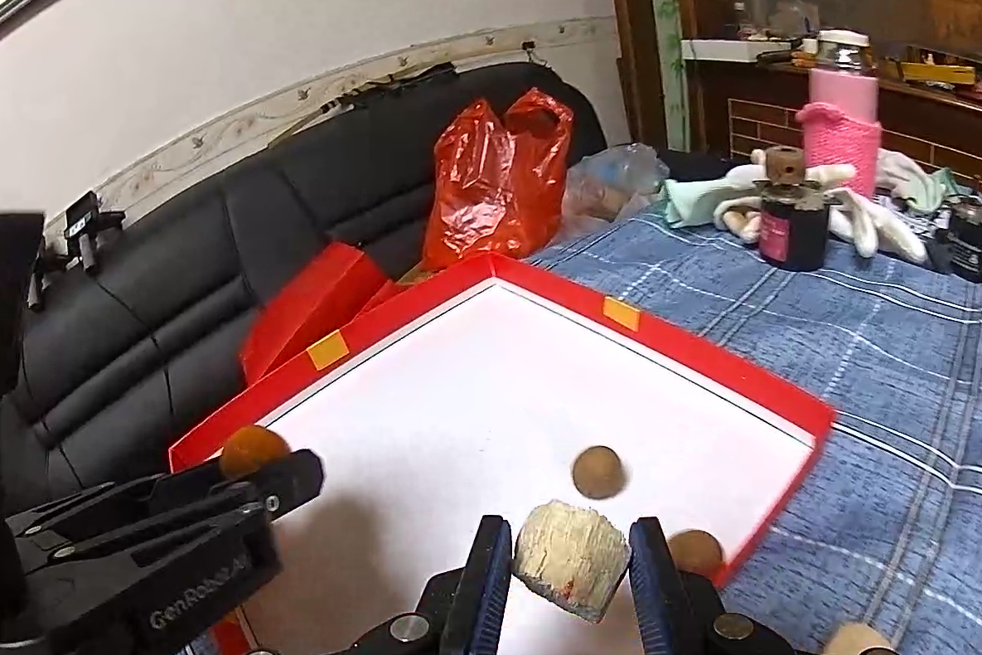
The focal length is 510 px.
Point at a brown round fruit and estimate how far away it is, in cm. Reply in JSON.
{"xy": [596, 471], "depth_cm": 21.1}
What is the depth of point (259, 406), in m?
0.279
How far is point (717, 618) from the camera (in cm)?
8.1
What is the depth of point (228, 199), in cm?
84.0
